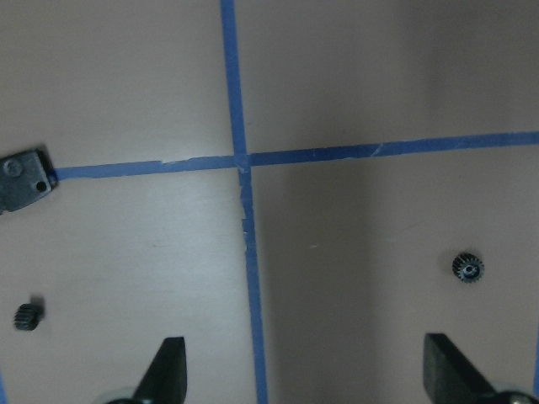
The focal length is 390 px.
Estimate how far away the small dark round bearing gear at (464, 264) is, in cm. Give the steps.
Real size ≈ 2.5 cm
Edge pixels: (456, 256), (478, 278)
Size in pixels = √((478 − 456)² + (278 − 256)²) = 31 px
Depth = focal length × real size ÷ size in pixels = 390 × 2.5 ÷ 31 = 31.5 cm
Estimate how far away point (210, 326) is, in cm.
34.0
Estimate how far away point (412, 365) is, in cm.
34.1
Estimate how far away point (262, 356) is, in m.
0.344
